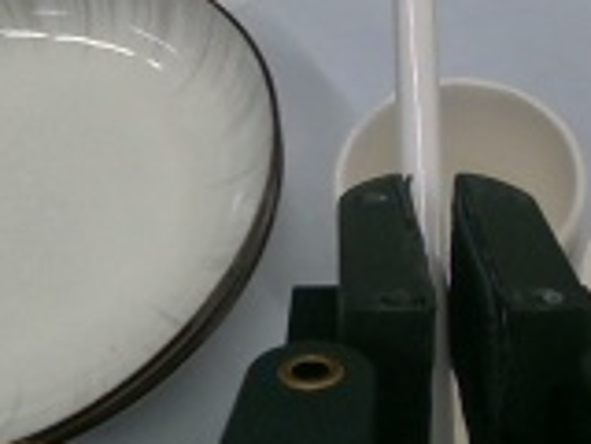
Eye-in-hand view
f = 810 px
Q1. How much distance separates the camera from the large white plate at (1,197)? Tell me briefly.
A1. Maybe 11.5in.

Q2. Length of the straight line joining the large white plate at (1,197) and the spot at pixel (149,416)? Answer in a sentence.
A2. My estimate is 3.9in.

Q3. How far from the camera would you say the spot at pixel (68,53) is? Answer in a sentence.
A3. I'd say 12.2in.

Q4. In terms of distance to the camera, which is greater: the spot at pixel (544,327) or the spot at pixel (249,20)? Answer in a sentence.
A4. The spot at pixel (249,20) is deeper.

